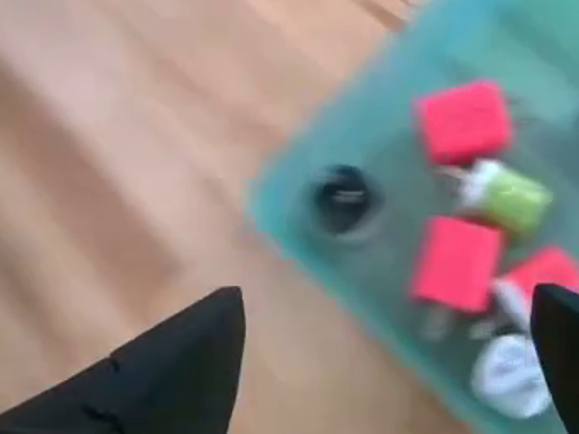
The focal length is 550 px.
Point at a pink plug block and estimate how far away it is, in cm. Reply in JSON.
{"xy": [462, 244], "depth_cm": 24.3}
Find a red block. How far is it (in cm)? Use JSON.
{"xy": [465, 121], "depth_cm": 25.1}
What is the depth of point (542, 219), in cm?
27.3
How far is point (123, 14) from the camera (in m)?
0.329
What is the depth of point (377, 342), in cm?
26.7
